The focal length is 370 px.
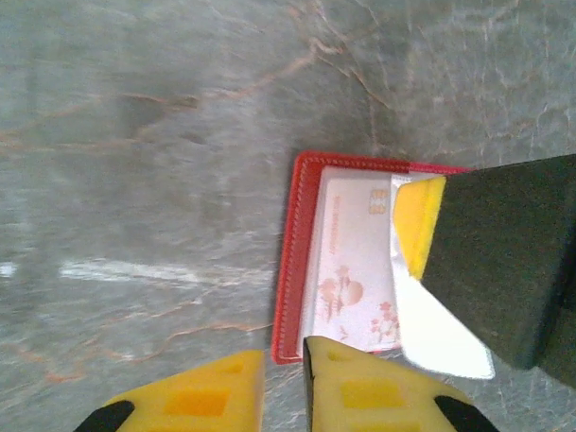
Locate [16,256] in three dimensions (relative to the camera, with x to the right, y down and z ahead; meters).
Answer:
(-0.106, 0.016, 0.141)

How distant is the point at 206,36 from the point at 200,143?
0.041 m

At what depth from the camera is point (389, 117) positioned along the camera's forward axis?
17.4 cm

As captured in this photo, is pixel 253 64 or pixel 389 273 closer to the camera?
pixel 253 64

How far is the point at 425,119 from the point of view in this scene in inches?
7.11

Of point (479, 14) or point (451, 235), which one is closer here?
point (451, 235)

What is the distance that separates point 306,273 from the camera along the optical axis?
0.174 m

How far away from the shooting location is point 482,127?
19.2cm

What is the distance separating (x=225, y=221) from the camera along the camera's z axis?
0.164 meters

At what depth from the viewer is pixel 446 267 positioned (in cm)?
11.2

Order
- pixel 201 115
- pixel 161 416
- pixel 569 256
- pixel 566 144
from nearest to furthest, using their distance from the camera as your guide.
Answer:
1. pixel 161 416
2. pixel 569 256
3. pixel 201 115
4. pixel 566 144

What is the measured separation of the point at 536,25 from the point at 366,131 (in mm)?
103

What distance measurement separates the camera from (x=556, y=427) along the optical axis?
28.9 centimetres

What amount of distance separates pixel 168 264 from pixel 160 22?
9.6 centimetres

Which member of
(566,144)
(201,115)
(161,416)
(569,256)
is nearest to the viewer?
(161,416)

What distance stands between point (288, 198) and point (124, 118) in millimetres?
75

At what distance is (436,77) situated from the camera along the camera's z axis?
0.579ft

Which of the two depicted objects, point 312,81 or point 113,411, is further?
point 312,81

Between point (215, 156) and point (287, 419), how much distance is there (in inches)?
5.91

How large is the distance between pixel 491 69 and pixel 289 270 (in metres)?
0.140

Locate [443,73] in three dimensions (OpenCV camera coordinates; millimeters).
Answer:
(73, -67, 177)

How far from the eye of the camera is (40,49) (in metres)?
0.126

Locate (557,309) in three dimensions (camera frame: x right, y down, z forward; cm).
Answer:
(6.9, 2.4, 9.6)
